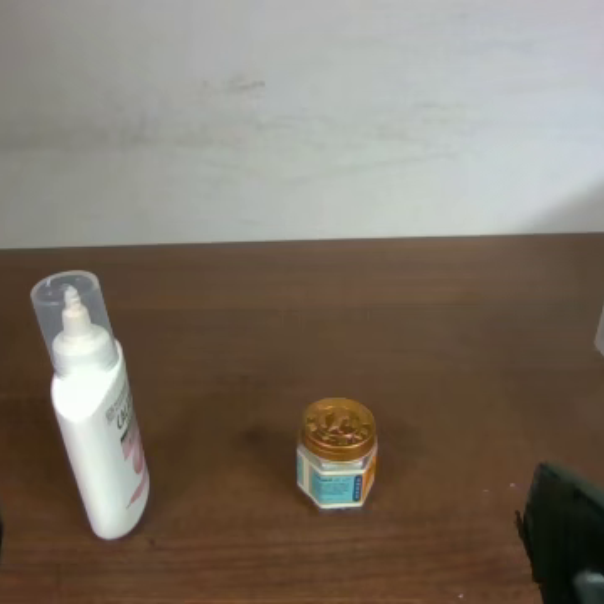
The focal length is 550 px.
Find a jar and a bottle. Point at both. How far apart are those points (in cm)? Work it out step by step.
Jar: pixel (338, 435), depth ≈ 28.3 cm
Bottle: pixel (91, 393), depth ≈ 24.0 cm
Difference across the image ≈ 11.8 cm
Depth difference = 28.3 − 24.0 = 4.3 cm
Distance = √(difference across the image² + depth difference²) = √(11.8² + 4.3²) = 12.6 cm
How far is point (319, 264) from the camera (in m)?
0.572
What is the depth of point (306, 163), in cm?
58.2
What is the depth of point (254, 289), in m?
0.529
